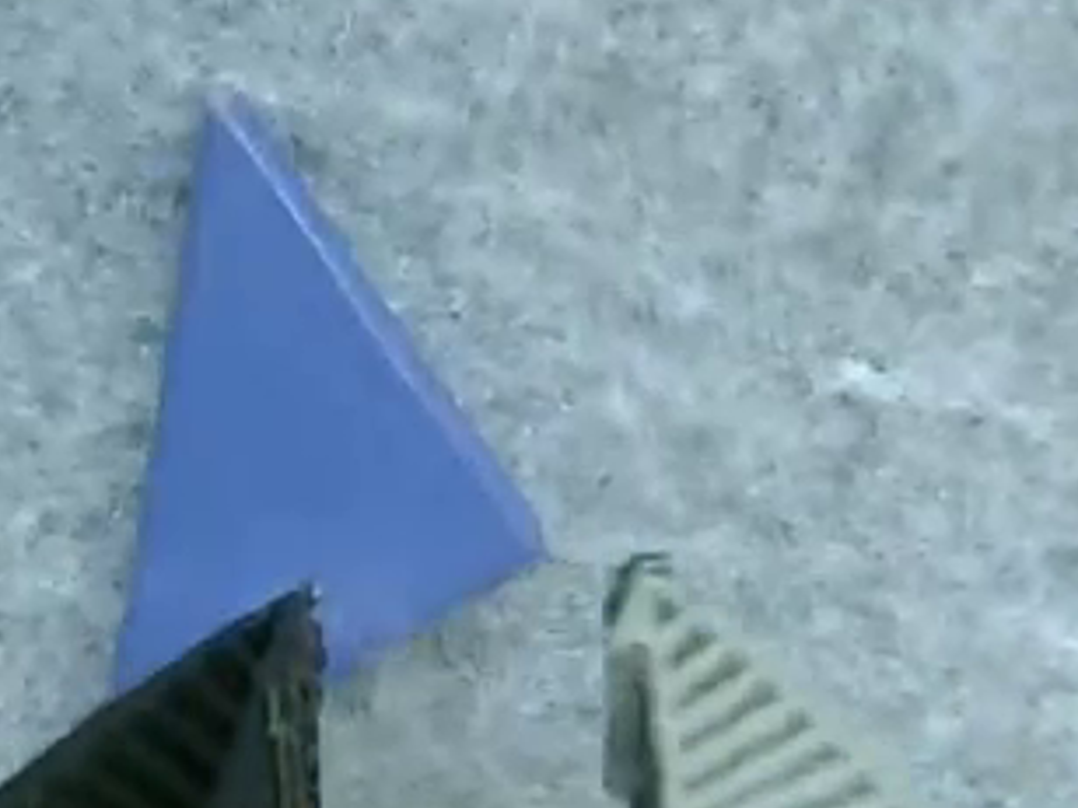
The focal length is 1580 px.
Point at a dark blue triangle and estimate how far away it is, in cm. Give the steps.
Position in the image: (316, 459)
Edges: (162, 392), (483, 444)
Apparent span = sqrt((483 - 162)^2 + (444 - 392)^2) = 325 px
Physical span ≈ 2.7 cm
Depth = focal length * physical span / apparent span = 1580 * 2.7 / 325 = 13.1 cm
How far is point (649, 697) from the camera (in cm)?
11.0
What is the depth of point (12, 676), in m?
0.14
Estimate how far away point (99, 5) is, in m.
0.12
